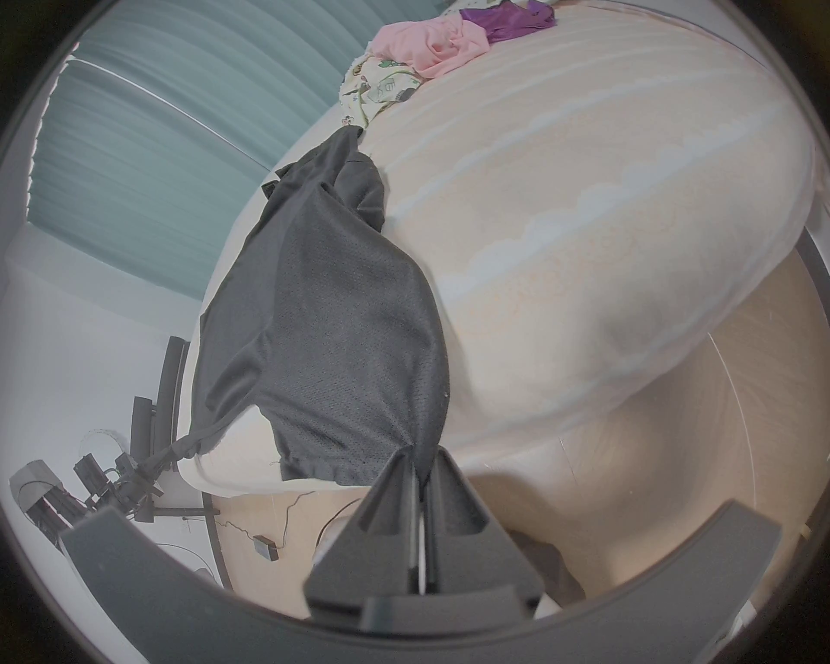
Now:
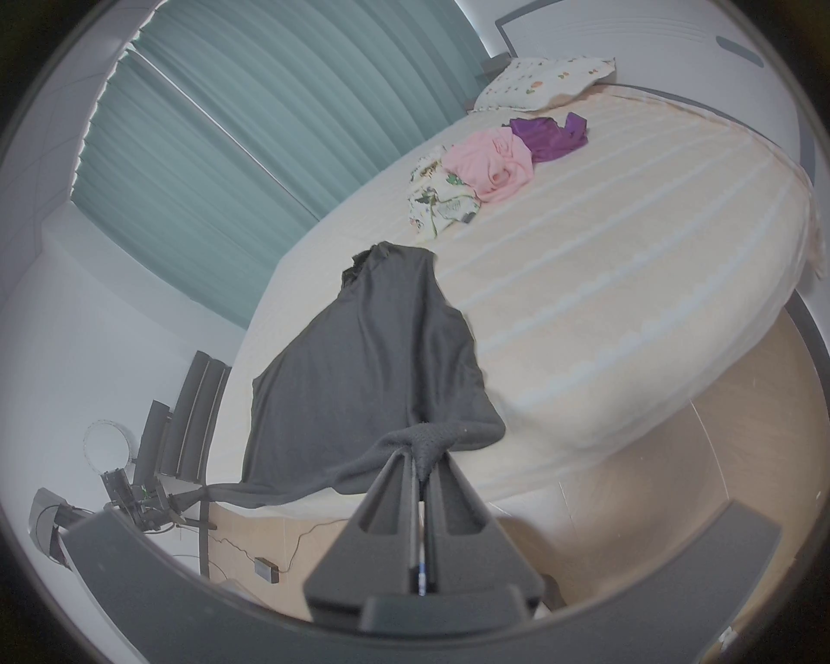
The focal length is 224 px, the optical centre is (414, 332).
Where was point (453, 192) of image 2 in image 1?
[386, 73]
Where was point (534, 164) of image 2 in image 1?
[492, 42]
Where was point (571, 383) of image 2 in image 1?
[585, 227]
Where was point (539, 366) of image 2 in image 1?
[511, 207]
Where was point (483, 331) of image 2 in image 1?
[410, 188]
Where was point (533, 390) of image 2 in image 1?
[502, 250]
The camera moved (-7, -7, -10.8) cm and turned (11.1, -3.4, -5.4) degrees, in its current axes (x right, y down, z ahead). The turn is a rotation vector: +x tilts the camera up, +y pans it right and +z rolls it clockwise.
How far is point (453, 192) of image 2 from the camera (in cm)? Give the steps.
Same point in image 1: (386, 73)
Lens distortion: too large to triangulate
Estimated depth ~ 39.6 cm
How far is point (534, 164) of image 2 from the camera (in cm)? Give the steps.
Same point in image 1: (492, 42)
Lens distortion: too large to triangulate
Estimated depth ~ 38.3 cm
